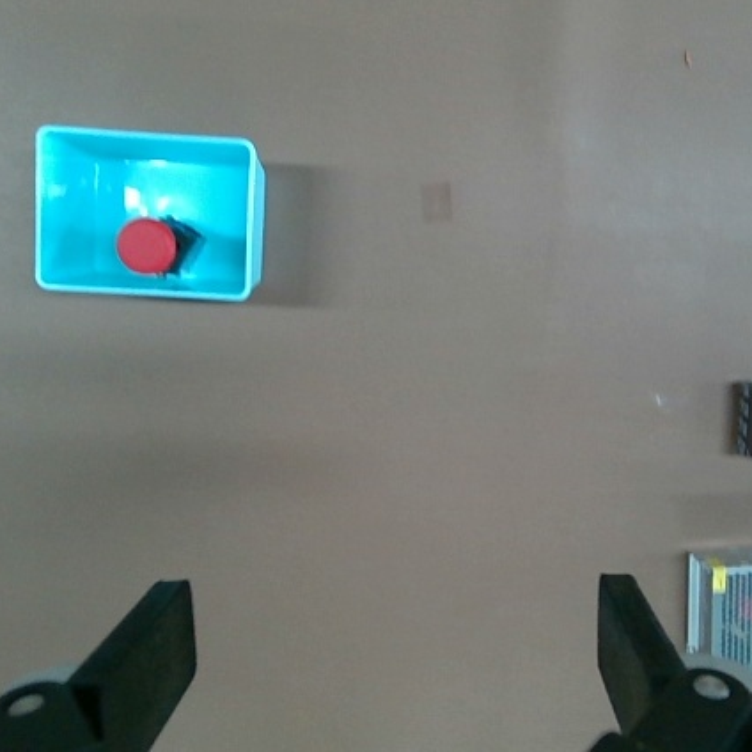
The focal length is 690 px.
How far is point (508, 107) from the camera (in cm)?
54.2
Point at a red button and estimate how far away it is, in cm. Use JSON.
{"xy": [144, 245], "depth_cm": 45.6}
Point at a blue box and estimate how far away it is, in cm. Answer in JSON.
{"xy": [101, 180], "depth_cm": 52.5}
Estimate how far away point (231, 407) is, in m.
0.549
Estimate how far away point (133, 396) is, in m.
0.543
